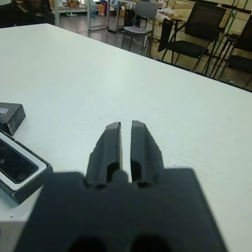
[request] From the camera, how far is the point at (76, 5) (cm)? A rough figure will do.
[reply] 347 centimeters
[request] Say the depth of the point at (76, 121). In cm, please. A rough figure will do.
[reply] 31 centimeters
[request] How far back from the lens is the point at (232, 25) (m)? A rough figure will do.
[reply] 2.08 meters
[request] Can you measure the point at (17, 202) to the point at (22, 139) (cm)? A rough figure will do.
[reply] 11 centimeters
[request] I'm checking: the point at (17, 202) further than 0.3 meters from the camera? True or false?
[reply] False
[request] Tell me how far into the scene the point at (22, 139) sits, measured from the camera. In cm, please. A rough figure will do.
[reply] 26 centimeters
